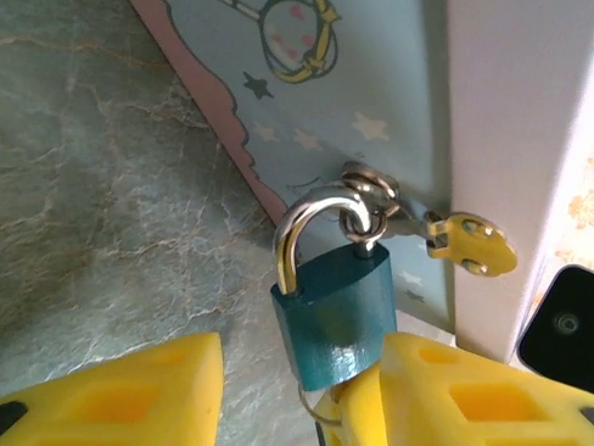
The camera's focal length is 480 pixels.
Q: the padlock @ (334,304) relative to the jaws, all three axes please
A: right 0.6 cm / up 1.2 cm / forward 0.1 cm
